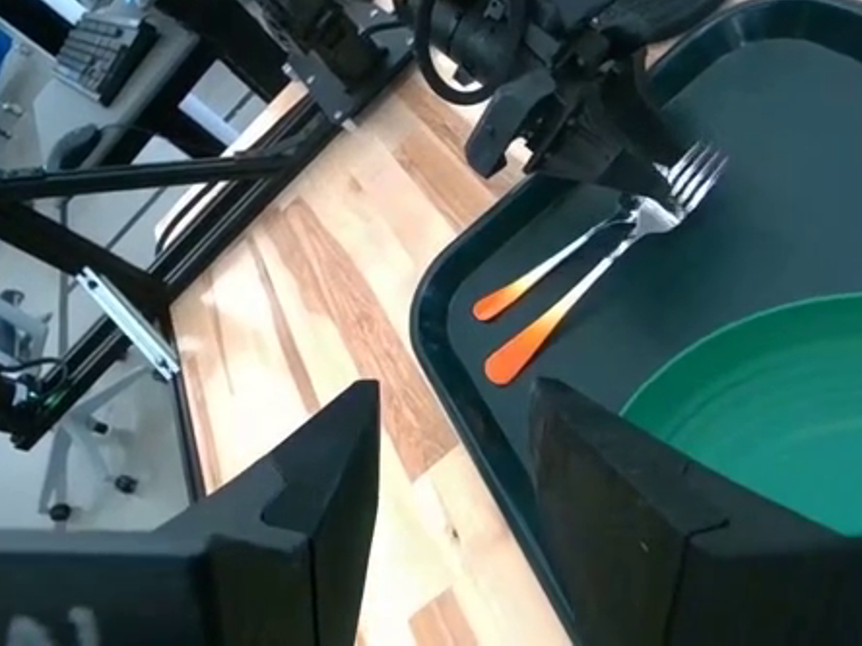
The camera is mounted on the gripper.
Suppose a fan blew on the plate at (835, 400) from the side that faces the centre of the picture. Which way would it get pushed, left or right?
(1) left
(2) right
(2)
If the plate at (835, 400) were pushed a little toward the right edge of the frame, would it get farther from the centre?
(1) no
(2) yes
(2)
